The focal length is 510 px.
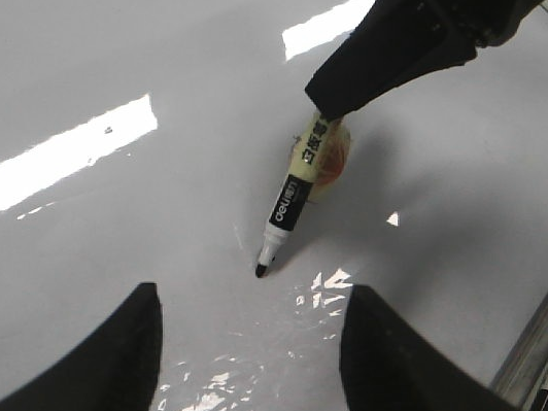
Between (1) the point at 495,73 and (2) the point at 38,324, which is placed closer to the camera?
(2) the point at 38,324

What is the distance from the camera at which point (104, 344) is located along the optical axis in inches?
3.34

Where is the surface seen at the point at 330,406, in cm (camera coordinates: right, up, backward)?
(2.6, -9.3, -24.6)

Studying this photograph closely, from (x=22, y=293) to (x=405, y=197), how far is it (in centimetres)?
22.2

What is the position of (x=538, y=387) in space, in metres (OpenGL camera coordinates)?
(0.152, -0.105, -0.310)

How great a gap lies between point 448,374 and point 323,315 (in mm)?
183

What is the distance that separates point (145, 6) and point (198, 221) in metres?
0.144

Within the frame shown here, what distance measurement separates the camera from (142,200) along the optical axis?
0.243 metres

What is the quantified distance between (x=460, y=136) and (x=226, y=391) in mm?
253

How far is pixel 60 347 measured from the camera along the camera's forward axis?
0.673 feet

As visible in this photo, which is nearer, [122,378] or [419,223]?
[122,378]

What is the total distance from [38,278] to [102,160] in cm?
6.4

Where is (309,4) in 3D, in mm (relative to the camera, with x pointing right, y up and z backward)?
(26, 147, -366)

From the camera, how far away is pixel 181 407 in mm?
219

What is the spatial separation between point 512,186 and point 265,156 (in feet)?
0.654

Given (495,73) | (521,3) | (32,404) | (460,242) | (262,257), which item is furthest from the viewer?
(495,73)

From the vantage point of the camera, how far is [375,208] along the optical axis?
30.9cm

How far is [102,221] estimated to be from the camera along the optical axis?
0.755ft

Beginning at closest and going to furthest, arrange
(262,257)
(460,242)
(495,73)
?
(262,257), (460,242), (495,73)

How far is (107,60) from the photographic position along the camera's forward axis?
0.275 meters

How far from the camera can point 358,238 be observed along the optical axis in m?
0.293

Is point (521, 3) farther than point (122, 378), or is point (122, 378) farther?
point (521, 3)

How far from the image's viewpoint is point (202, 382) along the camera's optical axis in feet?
0.738
